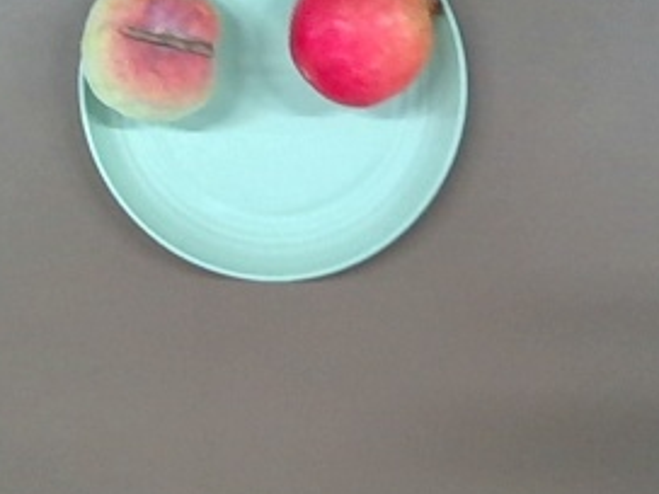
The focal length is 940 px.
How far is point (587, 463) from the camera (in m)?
0.619
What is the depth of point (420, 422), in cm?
61.2
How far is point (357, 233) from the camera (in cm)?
57.9
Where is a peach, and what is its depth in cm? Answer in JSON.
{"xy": [153, 30], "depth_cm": 50.7}
